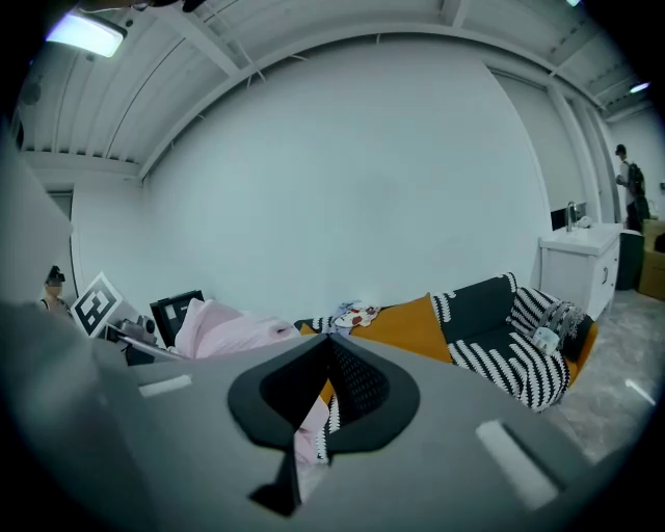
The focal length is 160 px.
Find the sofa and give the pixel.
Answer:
(520, 354)

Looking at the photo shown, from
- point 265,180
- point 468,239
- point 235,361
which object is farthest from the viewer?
point 265,180

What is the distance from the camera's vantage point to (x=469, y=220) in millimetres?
731

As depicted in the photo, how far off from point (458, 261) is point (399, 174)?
2.004 ft

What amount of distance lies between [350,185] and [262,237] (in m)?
0.649

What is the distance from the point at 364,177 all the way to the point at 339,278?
0.608m

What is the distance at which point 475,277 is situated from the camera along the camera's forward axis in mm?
771

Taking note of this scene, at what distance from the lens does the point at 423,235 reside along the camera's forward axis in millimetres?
802

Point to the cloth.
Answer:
[224,328]

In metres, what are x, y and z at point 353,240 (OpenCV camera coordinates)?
(0.117, -0.133, 0.880)

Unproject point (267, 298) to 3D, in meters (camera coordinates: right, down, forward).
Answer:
(-0.467, 0.248, 1.056)

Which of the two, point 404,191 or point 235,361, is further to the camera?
point 404,191

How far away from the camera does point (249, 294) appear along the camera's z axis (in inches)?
42.70

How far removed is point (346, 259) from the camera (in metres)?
0.905

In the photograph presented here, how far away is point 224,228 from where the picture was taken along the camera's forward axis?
1.041m

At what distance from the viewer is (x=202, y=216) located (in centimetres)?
107.9

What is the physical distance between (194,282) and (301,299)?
113.3cm

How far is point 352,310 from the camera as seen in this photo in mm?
793

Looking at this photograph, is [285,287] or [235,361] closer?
[235,361]
